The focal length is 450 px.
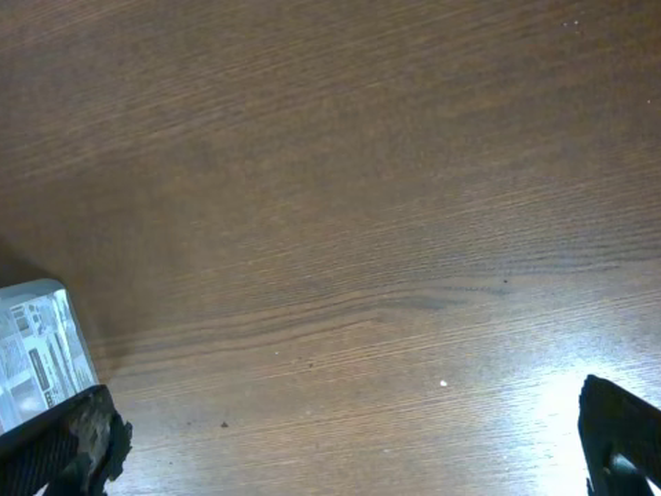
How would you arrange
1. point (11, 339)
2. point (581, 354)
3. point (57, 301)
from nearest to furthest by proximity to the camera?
point (11, 339) < point (581, 354) < point (57, 301)

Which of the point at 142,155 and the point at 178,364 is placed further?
the point at 178,364

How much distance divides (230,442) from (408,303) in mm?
190

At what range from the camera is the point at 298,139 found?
0.330 meters

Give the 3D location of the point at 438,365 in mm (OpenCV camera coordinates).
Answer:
(83, 90, 343)

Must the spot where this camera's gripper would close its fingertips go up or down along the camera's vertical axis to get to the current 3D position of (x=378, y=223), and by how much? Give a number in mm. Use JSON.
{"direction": "up", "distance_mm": 52}

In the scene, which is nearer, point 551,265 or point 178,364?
point 551,265

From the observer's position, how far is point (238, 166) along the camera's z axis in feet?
1.108

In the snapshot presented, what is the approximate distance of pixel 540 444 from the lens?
343 mm

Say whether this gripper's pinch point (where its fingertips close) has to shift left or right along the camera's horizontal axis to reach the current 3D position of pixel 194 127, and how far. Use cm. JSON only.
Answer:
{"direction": "left", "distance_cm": 10.2}

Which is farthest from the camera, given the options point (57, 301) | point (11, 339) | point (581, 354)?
point (57, 301)

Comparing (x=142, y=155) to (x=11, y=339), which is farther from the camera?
(x=142, y=155)

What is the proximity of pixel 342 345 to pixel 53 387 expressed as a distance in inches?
8.51

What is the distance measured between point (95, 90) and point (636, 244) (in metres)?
0.416

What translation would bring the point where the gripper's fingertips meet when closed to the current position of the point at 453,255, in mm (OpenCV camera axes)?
(91, -29, 234)

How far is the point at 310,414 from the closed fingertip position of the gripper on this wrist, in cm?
28.5

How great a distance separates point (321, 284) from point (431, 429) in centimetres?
14.4

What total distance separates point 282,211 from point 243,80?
0.101 meters

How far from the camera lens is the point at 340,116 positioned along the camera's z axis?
0.323 meters

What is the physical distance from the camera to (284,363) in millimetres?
357

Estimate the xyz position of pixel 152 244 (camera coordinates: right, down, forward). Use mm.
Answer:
(-142, -3, 355)

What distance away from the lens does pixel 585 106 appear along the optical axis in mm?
304

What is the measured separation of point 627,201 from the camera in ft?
1.016

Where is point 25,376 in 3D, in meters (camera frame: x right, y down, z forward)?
(-0.210, 0.089, 0.305)

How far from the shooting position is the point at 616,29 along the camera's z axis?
0.294 m

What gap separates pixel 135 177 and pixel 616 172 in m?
0.353

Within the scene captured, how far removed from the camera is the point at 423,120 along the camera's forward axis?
31.7 cm
